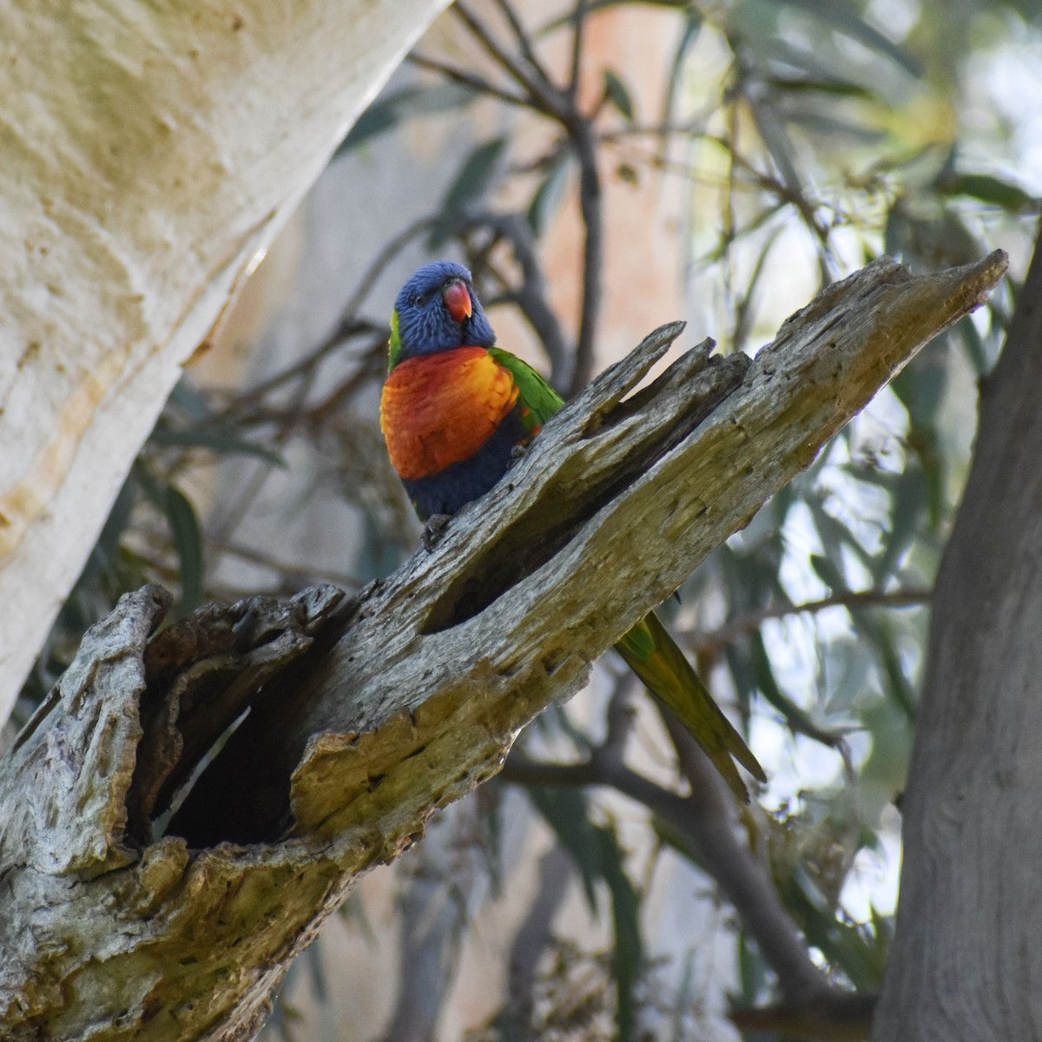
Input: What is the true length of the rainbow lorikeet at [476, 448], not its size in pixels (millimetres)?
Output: 260mm.
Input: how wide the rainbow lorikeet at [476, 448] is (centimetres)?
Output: 7.6cm.
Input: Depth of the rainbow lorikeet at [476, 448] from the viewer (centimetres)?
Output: 75.3cm.
